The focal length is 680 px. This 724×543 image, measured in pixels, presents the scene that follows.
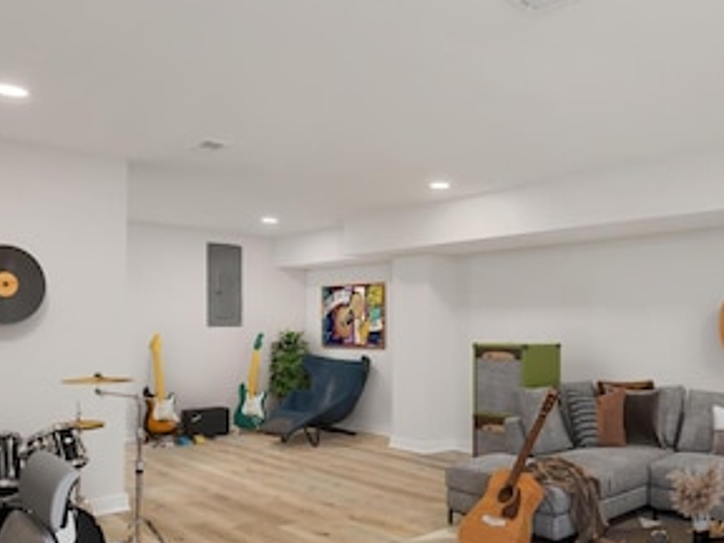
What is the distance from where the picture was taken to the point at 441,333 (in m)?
7.36

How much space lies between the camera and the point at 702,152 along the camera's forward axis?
4516 millimetres

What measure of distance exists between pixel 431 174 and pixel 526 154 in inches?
37.5

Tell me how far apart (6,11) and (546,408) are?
346 cm

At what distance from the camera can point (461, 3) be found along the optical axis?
269 centimetres

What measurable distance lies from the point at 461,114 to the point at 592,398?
2601 mm

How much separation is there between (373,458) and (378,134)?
3794mm

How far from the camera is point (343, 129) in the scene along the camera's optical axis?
444 centimetres

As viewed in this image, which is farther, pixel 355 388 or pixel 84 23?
pixel 355 388

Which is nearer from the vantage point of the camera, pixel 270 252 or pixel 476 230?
pixel 476 230

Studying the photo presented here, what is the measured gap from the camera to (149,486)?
6.15 meters

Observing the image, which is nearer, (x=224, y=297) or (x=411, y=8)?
(x=411, y=8)

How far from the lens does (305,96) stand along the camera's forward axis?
12.7ft

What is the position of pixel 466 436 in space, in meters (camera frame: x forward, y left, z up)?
(7.37, -1.20, -1.85)

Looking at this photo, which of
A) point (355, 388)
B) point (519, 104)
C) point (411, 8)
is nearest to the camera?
point (411, 8)

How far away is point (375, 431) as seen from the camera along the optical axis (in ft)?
27.9

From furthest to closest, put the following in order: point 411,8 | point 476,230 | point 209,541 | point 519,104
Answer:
point 476,230, point 209,541, point 519,104, point 411,8

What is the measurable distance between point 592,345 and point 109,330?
4053 mm

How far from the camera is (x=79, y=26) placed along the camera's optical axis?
3151 millimetres

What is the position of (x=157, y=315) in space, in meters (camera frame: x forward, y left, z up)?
(8.84, 2.42, -0.59)

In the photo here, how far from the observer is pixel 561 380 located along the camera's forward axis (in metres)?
6.27

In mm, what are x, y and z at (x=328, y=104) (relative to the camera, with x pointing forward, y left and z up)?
(3968, 147, 903)

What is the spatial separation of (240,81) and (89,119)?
126 cm
